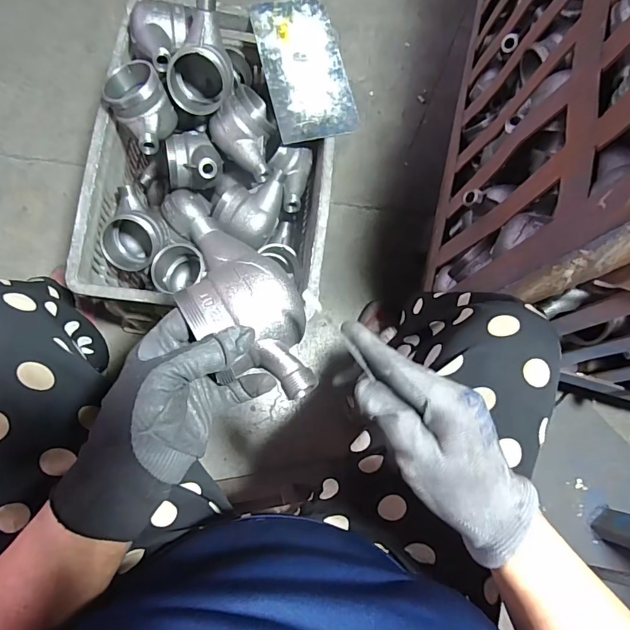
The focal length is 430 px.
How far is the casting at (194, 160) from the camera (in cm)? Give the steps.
Edges: (193, 131), (193, 190)
Physical size ≈ 9.3 cm
Size in the image = 190 − 131 = 59 px
Distance = focal length × physical size / size in the image = 430 × 9.3 / 59 = 67.8 cm
